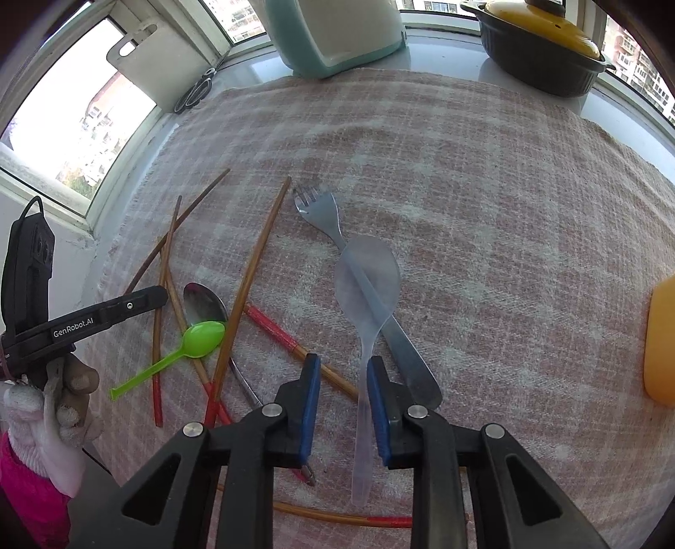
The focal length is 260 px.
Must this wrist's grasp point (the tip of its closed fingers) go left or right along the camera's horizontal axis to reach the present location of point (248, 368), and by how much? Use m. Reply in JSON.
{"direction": "left", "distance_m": 0.062}

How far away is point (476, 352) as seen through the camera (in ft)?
0.414

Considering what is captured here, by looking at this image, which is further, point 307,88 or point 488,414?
point 307,88

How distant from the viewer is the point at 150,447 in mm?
173

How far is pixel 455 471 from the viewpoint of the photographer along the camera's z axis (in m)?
0.050

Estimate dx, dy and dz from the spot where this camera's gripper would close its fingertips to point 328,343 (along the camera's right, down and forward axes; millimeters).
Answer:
(-8, -7, 22)

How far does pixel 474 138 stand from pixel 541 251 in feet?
0.331

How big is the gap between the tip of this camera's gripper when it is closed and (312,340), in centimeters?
3.1

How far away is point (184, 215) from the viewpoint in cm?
22.1

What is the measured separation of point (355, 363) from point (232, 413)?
95mm

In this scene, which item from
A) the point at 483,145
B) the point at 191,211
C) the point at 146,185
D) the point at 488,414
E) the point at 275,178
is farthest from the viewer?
the point at 146,185

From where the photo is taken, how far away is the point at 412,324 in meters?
0.140

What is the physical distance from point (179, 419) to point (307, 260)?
6.72 inches

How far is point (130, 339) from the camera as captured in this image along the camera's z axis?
20.9 centimetres

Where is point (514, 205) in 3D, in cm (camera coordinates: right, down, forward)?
(11.7, -5.9, 13.7)

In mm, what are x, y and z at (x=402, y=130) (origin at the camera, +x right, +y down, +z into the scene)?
(50, -130, 174)

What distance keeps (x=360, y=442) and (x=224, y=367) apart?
104mm

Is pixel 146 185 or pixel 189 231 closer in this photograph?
pixel 189 231

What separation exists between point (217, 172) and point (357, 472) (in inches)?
11.16

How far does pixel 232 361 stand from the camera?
164mm

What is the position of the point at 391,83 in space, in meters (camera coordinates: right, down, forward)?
(0.052, -0.210, 0.193)

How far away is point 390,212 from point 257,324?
114 mm

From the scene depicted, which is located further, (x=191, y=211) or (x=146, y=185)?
(x=146, y=185)

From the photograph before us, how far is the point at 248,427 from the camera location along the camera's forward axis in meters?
0.067

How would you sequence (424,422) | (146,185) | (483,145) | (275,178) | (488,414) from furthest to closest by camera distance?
(146,185) > (275,178) > (483,145) > (488,414) > (424,422)

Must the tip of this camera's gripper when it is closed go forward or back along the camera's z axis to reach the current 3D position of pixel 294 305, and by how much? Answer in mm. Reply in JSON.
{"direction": "forward", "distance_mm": 33}

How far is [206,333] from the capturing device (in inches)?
6.61
